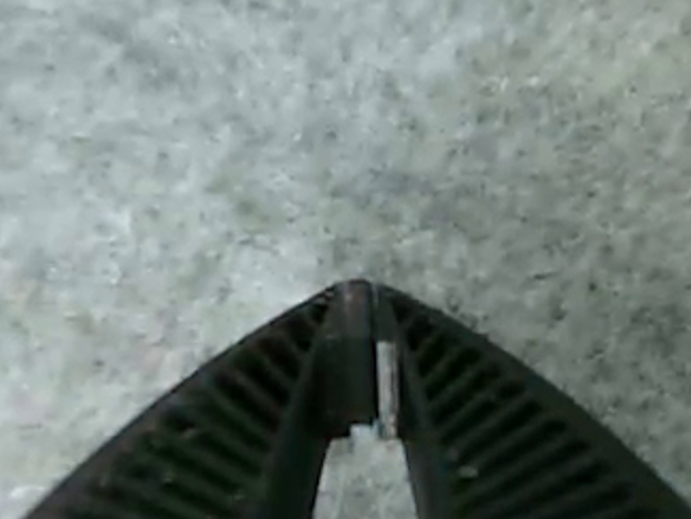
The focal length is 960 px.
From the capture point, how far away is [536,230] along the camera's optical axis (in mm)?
133

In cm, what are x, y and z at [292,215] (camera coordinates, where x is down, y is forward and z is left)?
(-0.6, 13.1, 0.7)

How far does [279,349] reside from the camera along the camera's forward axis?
11.8 cm

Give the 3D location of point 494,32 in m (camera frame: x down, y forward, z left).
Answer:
(-0.030, 0.125, -0.020)

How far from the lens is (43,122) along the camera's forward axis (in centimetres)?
12.8

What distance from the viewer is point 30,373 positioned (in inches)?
5.46

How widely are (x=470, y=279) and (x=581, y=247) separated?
0.63 inches

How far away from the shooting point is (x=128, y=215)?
0.131 m

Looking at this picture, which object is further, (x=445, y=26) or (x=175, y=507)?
(x=445, y=26)

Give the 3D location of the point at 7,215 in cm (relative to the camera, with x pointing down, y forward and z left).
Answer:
(-0.6, 13.1, 4.4)

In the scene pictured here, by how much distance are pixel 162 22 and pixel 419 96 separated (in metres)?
0.035

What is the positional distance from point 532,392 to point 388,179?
0.037 metres

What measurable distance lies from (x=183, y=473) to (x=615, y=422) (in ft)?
0.234

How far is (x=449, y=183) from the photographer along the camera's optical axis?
0.429 ft

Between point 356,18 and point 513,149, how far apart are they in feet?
0.091

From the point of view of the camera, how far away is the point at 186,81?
126 mm

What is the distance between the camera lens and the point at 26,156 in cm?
12.9

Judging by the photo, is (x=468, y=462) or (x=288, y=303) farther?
(x=288, y=303)

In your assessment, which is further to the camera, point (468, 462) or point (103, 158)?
point (103, 158)

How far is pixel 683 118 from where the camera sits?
129 mm
